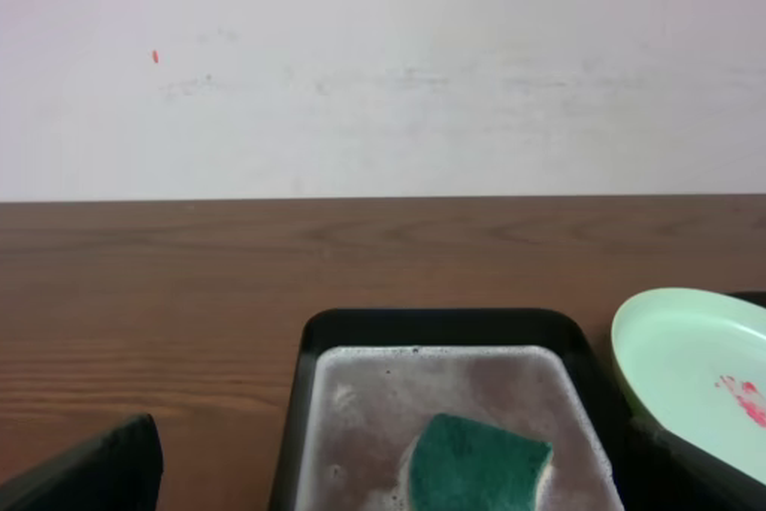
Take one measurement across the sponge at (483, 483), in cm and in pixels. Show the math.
Actual size ≈ 6.3 cm
Opposite edges: (410, 471), (536, 493)
Size in the image = sqrt((536 - 410)^2 + (493 - 471)^2) = 128 px
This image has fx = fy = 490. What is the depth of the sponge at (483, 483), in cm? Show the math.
Distance = focal length * actual size / size in the image = 490 * 6.3 / 128 = 24.1 cm
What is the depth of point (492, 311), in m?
0.351
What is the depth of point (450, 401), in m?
0.312
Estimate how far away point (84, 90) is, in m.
0.533
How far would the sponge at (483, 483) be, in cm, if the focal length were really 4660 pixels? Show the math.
Distance = focal length * actual size / size in the image = 4660 * 6.3 / 128 = 229.4 cm
